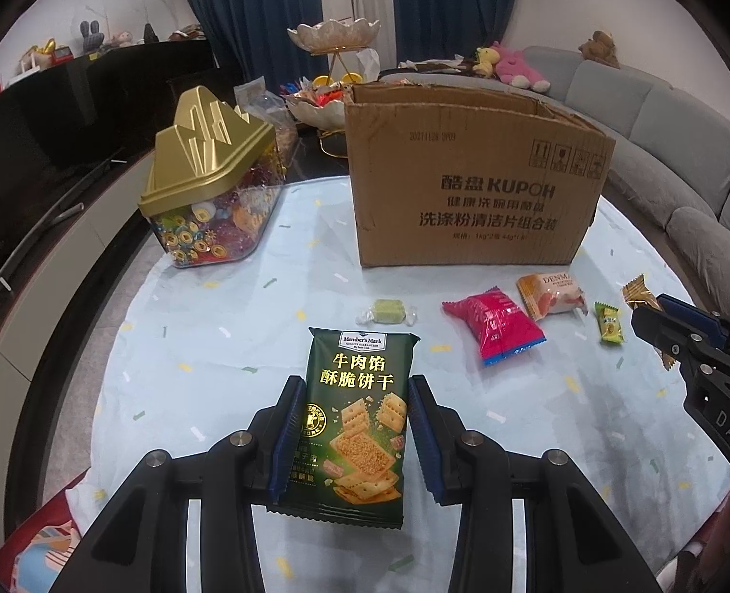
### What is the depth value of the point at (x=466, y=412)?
I'd estimate 0.178 m.

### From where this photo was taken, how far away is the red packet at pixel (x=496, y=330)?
Around 0.187 m.

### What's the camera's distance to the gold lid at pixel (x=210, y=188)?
Roughly 0.234 m from the viewpoint.

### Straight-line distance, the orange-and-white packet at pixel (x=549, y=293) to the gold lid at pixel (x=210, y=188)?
Around 0.312 m.

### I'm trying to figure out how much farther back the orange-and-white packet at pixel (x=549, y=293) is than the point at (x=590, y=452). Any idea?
0.072 m.

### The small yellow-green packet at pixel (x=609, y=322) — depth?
0.199 m from the camera.

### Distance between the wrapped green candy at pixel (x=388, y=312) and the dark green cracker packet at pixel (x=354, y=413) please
My estimate is 0.127 m.

